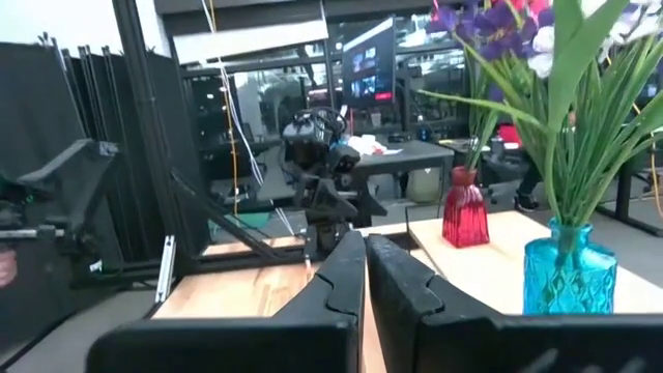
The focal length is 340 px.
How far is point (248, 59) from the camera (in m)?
3.695
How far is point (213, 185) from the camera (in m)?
3.875
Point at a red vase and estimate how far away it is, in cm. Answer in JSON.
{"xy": [466, 219], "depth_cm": 48.1}
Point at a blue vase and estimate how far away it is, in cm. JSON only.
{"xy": [570, 263], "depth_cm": 26.0}
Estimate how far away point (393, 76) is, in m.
1.237
